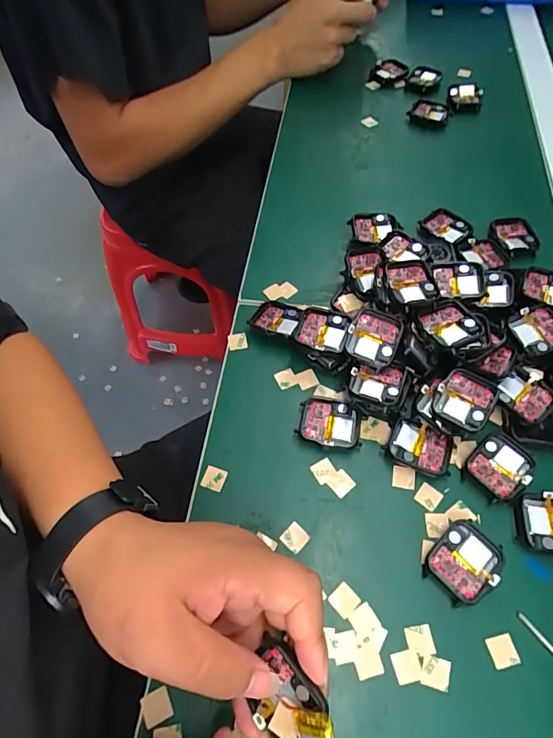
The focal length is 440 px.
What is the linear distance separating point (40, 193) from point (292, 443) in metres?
1.686

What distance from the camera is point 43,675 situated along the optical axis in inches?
9.37

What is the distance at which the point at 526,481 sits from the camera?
298mm

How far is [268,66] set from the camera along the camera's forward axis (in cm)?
53.5

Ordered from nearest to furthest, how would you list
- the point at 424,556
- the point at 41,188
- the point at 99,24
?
1. the point at 424,556
2. the point at 99,24
3. the point at 41,188

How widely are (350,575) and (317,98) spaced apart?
1.743 feet

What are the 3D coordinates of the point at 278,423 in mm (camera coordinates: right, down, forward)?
(1, 42, 336)

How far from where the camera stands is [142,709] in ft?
0.819

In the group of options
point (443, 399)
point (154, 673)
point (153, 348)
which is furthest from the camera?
point (153, 348)

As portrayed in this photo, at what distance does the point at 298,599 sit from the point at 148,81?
607 millimetres

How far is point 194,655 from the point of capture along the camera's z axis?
0.199 meters

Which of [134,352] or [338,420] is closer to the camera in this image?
[338,420]

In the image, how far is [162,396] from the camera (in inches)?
44.89

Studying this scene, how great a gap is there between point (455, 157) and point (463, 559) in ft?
1.375

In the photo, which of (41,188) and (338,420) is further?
(41,188)

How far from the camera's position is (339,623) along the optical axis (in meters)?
0.269

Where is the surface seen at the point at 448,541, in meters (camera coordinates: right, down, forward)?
(0.111, 0.111, 0.283)

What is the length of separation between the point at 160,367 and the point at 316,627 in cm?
102.4

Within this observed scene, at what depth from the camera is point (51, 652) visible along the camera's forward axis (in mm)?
243

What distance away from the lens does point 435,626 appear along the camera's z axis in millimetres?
266

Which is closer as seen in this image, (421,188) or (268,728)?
(268,728)

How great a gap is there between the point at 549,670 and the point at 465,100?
1.897 feet

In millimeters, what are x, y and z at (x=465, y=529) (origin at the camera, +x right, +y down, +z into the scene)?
(123, 105, 287)
